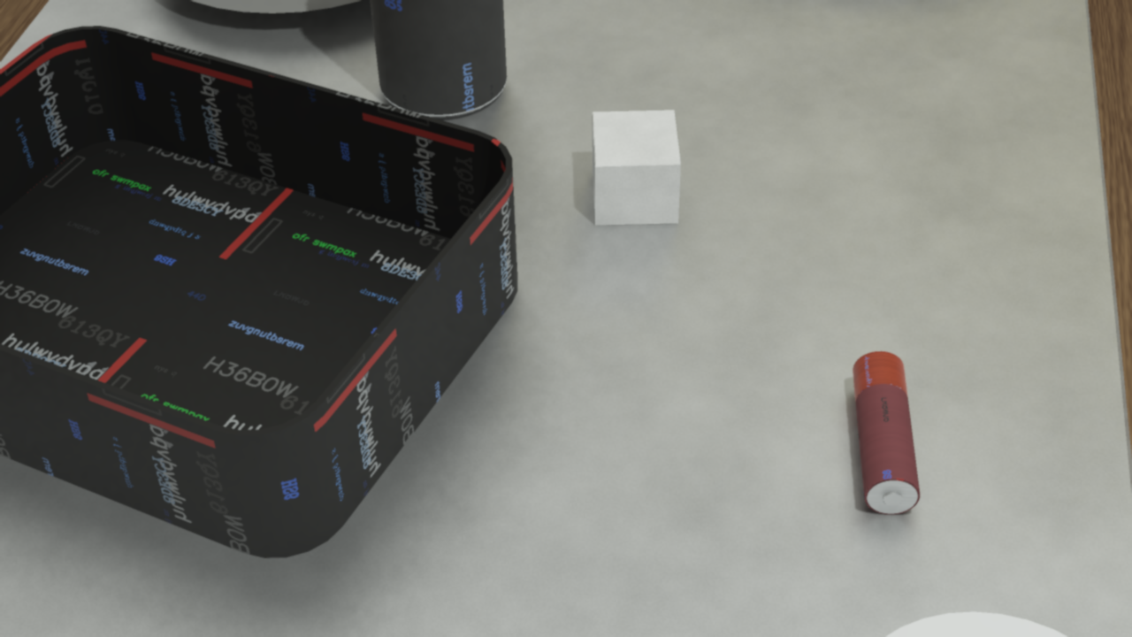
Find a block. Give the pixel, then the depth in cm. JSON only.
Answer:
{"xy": [636, 167], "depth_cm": 73.0}

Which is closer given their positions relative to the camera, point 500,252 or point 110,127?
point 500,252

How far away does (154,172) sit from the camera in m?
0.78

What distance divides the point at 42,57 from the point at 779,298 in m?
0.36

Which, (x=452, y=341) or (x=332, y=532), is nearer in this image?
(x=332, y=532)

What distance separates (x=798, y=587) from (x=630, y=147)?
9.24 inches

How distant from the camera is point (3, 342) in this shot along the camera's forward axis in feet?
2.28

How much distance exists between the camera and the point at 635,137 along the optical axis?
74.4 cm

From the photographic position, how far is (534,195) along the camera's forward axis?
77.0cm

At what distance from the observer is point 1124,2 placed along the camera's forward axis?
2.12 metres

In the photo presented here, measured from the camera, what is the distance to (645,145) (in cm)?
73.9

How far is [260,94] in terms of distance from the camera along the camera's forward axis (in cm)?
73.8

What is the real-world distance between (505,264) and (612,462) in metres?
0.10

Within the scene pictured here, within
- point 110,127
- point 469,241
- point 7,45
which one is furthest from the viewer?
point 7,45

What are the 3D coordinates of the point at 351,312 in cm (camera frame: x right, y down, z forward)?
(-9.4, -0.3, 70.6)

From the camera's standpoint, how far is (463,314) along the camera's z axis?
0.67 metres

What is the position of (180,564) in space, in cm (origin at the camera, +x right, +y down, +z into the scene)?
(-14.5, 9.3, 60.8)

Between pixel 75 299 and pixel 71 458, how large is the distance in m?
0.11
